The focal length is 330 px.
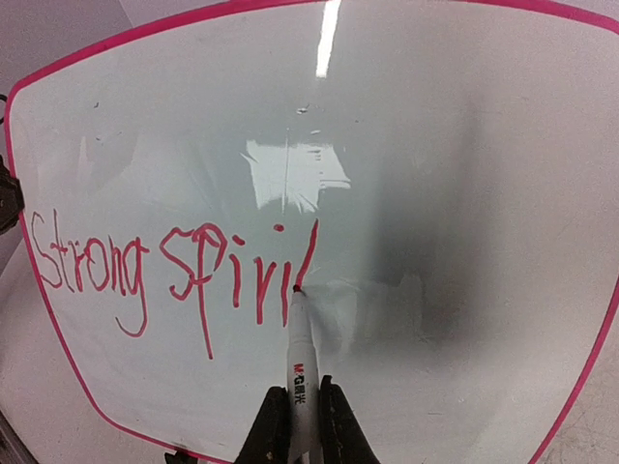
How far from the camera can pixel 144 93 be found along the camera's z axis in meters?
0.132

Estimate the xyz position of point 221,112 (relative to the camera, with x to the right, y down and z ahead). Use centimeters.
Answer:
(-3.4, -4.9, 12.8)

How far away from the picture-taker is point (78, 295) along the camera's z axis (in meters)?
0.186

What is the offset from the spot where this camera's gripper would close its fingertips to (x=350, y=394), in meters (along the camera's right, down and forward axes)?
(0.023, 0.035, 0.067)

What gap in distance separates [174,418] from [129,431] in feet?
0.256

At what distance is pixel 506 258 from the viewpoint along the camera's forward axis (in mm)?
122

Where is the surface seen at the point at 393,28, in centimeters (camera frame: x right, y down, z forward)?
(3.3, -7.4, 10.4)

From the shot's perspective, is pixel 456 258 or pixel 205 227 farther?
pixel 205 227

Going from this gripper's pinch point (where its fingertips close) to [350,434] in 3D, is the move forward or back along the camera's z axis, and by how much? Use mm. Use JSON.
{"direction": "back", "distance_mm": 28}

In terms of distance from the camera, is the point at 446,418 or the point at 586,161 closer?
the point at 586,161

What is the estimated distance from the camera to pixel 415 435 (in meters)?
0.162

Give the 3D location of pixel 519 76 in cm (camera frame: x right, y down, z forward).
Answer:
(8.2, -5.8, 9.8)

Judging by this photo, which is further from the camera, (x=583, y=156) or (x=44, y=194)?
(x=44, y=194)

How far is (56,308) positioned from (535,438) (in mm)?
347

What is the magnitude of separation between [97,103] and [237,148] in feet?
0.275

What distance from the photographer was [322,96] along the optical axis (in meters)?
0.118

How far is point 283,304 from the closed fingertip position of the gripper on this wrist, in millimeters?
61

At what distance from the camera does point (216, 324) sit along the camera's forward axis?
0.164 meters

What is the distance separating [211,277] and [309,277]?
0.159ft

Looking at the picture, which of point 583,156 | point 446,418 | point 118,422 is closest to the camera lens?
point 583,156

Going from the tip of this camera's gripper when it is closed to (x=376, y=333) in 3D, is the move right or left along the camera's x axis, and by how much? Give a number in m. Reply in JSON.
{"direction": "right", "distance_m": 0.031}

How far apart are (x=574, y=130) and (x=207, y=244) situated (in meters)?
0.168

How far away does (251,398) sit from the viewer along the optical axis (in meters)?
0.177

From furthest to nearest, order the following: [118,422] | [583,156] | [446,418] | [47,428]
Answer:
[47,428] > [118,422] > [446,418] > [583,156]

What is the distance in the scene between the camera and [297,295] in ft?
0.481

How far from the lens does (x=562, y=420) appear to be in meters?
0.143

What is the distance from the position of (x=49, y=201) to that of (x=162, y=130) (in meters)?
0.103
